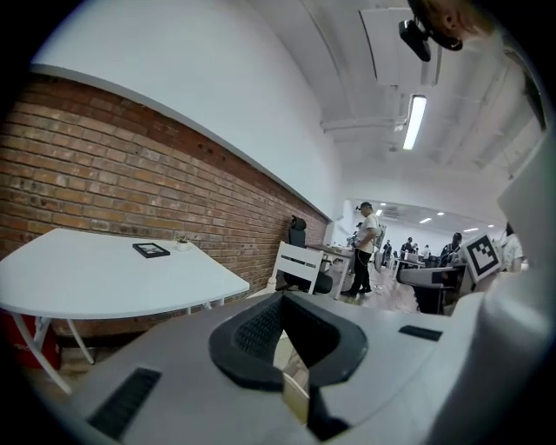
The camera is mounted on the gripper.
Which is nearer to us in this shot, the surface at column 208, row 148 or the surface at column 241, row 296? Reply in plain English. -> In the comparison between the surface at column 208, row 148 and the surface at column 241, row 296, the closer to the camera is the surface at column 208, row 148.
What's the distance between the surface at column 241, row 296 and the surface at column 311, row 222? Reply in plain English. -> The estimated distance from the surface at column 311, row 222 to the surface at column 241, row 296 is 1.70 meters.
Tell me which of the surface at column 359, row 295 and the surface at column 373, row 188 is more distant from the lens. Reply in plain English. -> Between the surface at column 373, row 188 and the surface at column 359, row 295, the one that lies farther from the camera is the surface at column 373, row 188.
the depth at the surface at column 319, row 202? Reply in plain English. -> From the look of it, the surface at column 319, row 202 is 2.16 meters from the camera.
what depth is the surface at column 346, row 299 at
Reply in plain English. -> The camera sees the surface at column 346, row 299 at a depth of 1.90 meters.
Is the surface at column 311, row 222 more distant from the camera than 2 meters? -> yep
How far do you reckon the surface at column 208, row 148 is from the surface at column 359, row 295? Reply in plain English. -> distance from the surface at column 208, row 148 to the surface at column 359, row 295 is roughly 3.03 meters
